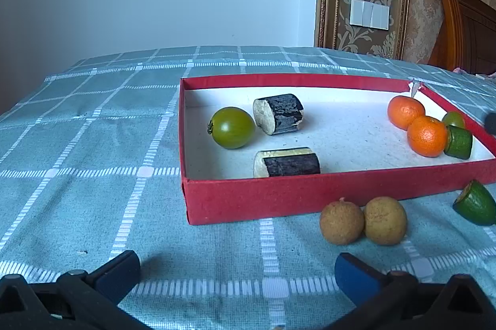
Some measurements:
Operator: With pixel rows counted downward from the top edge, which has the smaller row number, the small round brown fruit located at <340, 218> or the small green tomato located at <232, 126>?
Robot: the small green tomato
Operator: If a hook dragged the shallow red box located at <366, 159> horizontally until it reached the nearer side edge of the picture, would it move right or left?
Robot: right
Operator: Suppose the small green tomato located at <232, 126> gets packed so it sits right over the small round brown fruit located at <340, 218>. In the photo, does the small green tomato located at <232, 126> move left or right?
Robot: right
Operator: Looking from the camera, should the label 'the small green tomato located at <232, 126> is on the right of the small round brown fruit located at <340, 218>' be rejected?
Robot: yes
